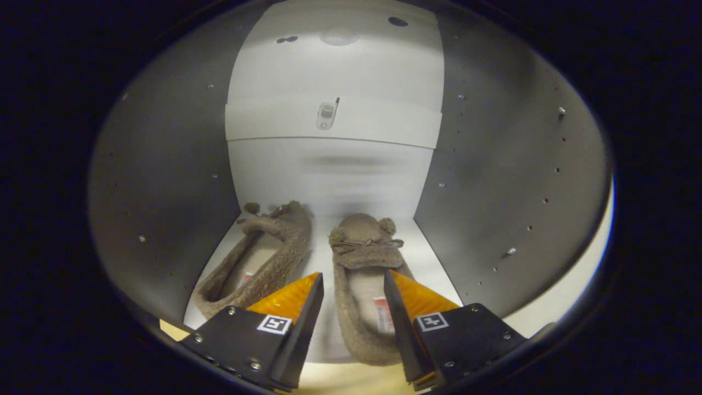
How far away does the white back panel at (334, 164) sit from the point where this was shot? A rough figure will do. 0.27 m
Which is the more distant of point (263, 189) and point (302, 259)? point (263, 189)
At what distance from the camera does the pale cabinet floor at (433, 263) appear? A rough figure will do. 0.24 m
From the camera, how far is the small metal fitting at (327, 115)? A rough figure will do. 0.22 m
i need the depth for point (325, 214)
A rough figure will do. 0.32 m
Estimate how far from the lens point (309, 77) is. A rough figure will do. 0.18 m
